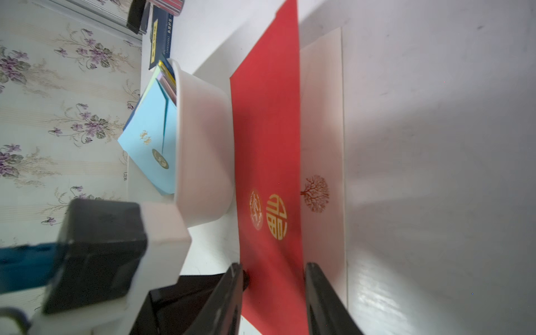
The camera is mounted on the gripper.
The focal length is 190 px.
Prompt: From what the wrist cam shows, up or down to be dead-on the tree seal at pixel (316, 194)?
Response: Up.

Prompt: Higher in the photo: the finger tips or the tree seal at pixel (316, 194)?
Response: The tree seal at pixel (316, 194).

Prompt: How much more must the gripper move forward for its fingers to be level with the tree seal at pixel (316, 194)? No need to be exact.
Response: Approx. 5 centimetres.

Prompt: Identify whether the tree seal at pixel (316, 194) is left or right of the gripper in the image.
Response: Right.

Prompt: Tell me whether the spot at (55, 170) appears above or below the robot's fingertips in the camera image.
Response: Above.

